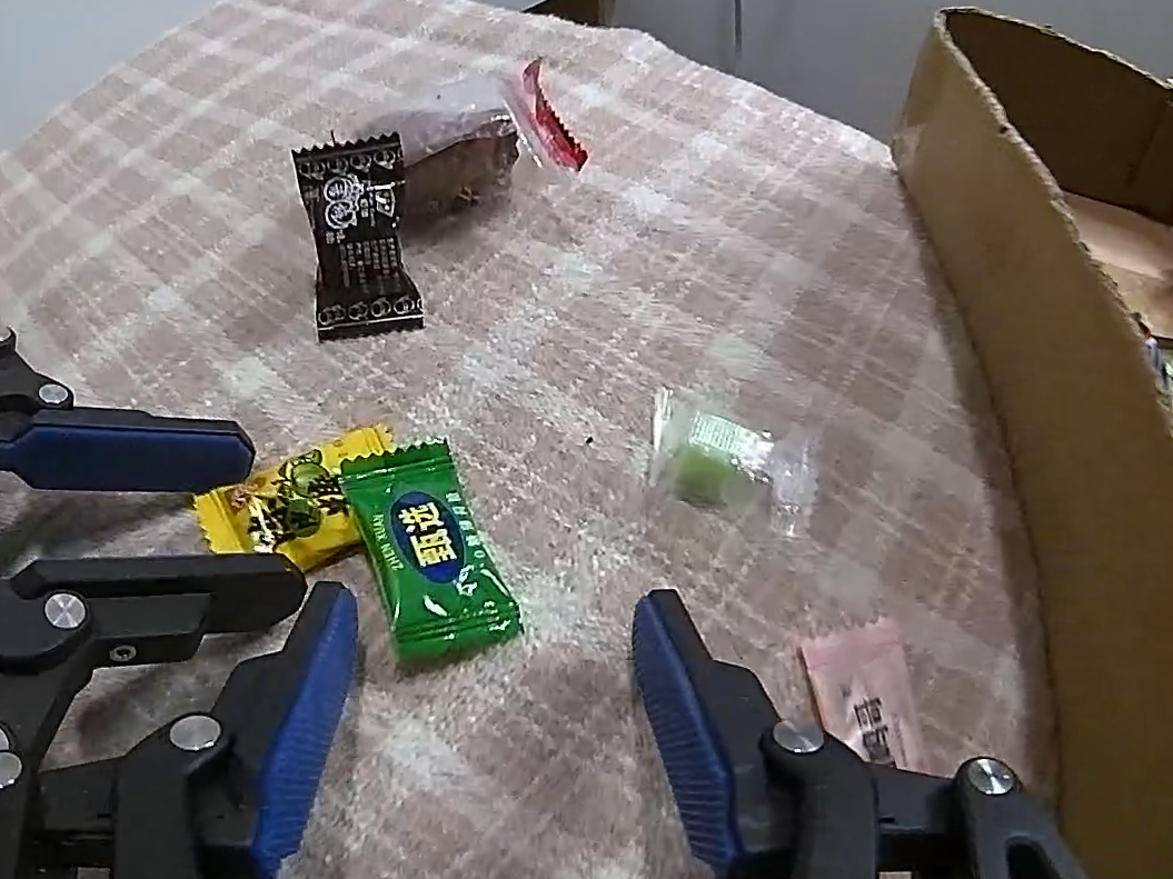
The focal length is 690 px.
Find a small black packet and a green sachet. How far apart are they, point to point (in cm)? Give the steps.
Small black packet: pixel (350, 186), depth ≈ 16.2 cm
Green sachet: pixel (449, 601), depth ≈ 12.6 cm
Gap in the image plane ≈ 9.7 cm
Depth gap = 16.2 - 12.6 = 3.6 cm
Straight-line distance = √(gap in the image plane² + depth gap²) = √(9.7² + 3.6²) = 10.3 cm
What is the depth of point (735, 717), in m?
0.081
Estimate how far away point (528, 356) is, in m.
0.165
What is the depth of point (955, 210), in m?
0.150
